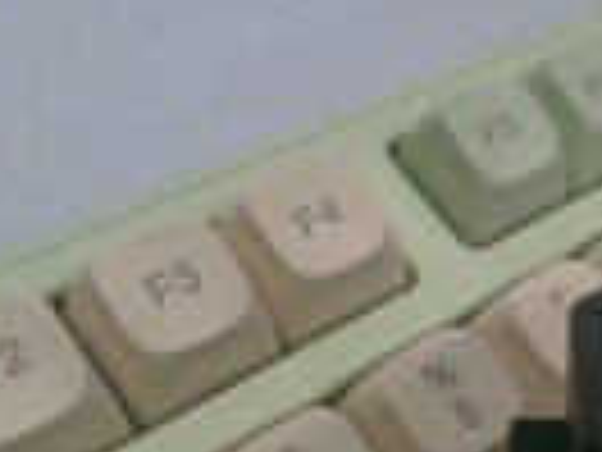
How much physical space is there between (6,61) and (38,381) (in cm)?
9.7

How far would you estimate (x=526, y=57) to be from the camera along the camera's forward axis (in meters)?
0.143

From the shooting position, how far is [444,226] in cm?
13.2

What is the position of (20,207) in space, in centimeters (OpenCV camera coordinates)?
(-4.2, -0.2, 17.0)

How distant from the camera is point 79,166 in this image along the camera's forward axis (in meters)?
0.176

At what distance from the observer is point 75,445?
0.107 m

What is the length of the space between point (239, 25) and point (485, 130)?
8.1cm

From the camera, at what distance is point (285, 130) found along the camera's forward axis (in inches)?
7.22

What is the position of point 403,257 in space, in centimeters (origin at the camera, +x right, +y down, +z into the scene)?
(1.3, 0.4, 12.4)

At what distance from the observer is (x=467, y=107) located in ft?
0.432

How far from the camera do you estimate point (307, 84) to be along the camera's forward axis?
0.191 meters

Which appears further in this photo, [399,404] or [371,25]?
[371,25]

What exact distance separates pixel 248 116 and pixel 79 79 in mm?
29

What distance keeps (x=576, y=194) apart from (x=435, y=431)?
4.7cm

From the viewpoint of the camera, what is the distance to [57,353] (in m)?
0.108

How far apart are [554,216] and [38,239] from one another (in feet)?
0.259

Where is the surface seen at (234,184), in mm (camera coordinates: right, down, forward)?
(-7, -5, 125)

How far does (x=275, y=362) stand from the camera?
0.117 metres

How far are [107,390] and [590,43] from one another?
3.17 inches
